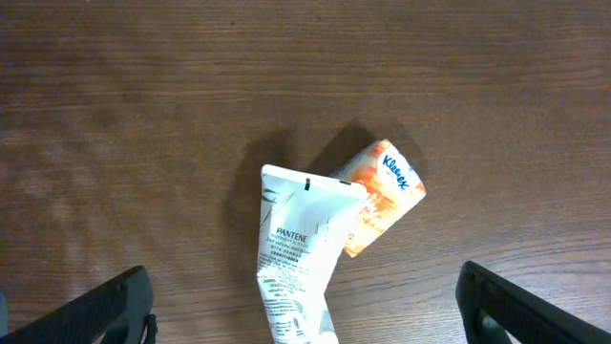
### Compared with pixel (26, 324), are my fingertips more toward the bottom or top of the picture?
Top

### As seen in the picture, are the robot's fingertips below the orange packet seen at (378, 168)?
Yes

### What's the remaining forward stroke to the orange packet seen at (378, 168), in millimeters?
About 126 mm

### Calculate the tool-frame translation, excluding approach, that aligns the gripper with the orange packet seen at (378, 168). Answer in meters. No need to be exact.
Right 0.05 m / down 0.02 m

